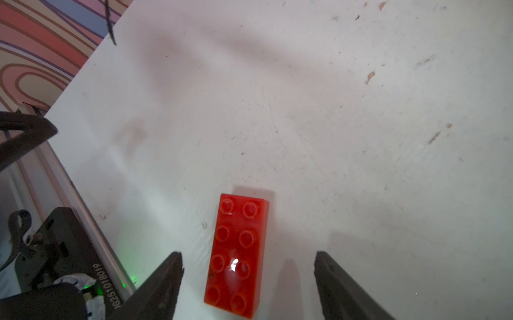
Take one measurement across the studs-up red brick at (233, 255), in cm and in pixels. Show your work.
Actual size ≈ 3.2 cm
Edges: (212, 252), (262, 259)
Size in pixels = sqrt((262 - 212)^2 + (259 - 252)^2) = 50 px
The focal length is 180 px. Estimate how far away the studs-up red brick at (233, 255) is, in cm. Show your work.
Distance from the camera = focal length * actual size / size in pixels = 180 * 3.2 / 50 = 11.5 cm
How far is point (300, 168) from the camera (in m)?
0.133
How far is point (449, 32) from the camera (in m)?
0.128
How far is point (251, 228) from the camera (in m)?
0.112
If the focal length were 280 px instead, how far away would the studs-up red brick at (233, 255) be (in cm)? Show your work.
Distance from the camera = focal length * actual size / size in pixels = 280 * 3.2 / 50 = 17.9 cm
